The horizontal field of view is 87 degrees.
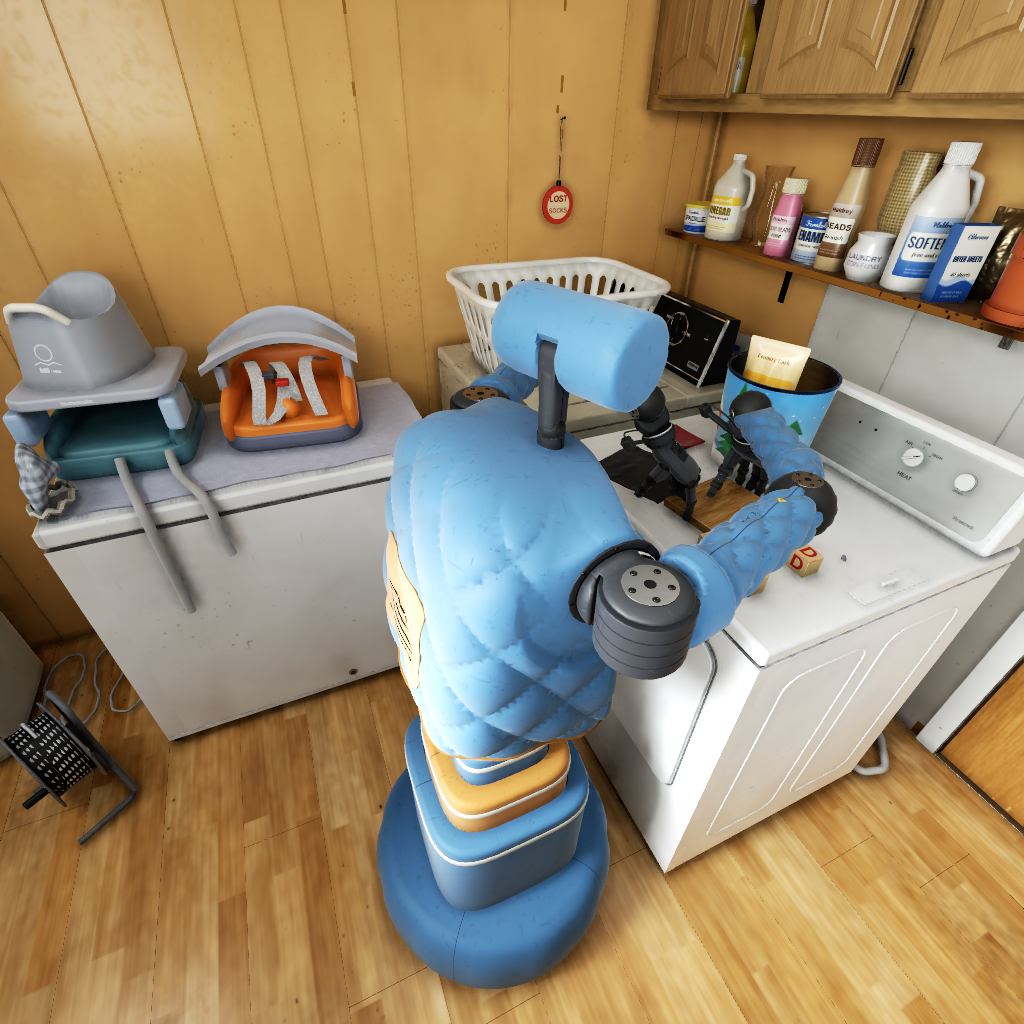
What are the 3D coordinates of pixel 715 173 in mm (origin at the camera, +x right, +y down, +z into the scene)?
(723, -1203, 1922)

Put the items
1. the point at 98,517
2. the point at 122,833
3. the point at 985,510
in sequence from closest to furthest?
the point at 985,510 → the point at 98,517 → the point at 122,833

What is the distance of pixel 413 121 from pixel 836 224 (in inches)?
46.26

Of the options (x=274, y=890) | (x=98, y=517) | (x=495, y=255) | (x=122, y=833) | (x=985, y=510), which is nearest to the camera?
(x=985, y=510)

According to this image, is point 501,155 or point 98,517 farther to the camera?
point 501,155

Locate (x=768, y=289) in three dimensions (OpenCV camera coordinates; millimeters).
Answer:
(869, -753, 1830)

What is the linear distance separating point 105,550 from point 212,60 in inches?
46.31

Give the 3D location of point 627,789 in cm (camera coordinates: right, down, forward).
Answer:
(31.2, 75.0, 146.2)

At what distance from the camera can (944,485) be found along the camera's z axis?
3.561 ft

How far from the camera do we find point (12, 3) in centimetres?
111.6

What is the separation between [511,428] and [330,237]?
1.201m

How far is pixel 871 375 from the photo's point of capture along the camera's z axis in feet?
5.174

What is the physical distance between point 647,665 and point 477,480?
0.276 meters

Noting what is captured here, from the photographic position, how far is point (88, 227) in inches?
53.38

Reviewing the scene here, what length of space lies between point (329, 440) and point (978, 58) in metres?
1.519

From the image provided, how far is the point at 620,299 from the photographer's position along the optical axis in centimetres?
149.5

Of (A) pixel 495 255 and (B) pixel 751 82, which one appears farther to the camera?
(A) pixel 495 255

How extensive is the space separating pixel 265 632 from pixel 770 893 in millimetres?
1495

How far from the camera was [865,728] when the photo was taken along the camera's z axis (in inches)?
53.74

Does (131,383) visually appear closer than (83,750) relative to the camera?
Yes

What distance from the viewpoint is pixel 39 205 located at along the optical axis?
1299 mm

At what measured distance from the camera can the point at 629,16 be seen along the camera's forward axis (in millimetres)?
1571

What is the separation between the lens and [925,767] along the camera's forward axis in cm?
162.2
